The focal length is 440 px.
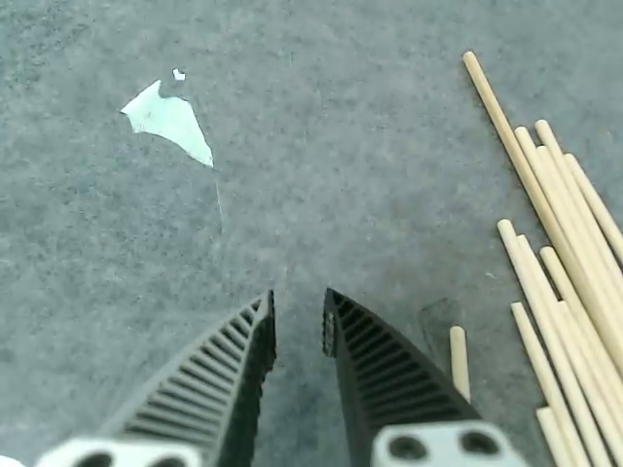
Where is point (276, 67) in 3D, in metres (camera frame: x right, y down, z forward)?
(-0.015, -0.078, 0.207)

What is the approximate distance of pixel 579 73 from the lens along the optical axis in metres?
0.237

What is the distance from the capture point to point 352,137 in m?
0.199

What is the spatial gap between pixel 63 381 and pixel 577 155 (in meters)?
0.241

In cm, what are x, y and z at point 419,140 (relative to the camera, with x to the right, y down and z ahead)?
(5.1, -4.4, 20.5)

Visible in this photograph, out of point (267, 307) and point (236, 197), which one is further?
point (236, 197)

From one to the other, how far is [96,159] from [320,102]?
9.9 centimetres

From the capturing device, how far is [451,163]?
20.3cm

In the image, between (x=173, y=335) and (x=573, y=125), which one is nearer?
(x=173, y=335)

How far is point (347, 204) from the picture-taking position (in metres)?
0.187

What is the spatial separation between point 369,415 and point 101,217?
0.131 metres

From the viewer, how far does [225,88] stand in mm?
198

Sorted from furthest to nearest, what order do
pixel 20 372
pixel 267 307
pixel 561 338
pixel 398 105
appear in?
pixel 398 105 > pixel 561 338 > pixel 20 372 > pixel 267 307

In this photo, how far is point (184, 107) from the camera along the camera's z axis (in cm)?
19.2

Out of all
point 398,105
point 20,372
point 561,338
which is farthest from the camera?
point 398,105

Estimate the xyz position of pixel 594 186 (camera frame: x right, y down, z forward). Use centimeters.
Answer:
(13.7, -2.3, 21.2)

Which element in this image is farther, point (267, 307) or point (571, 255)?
point (571, 255)

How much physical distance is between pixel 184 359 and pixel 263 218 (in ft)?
0.290

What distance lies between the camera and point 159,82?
0.194 m

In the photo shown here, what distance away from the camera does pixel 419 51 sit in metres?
0.224

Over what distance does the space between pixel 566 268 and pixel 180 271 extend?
16.2 cm

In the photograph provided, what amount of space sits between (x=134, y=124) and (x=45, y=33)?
0.201ft

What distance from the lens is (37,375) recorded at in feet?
0.483
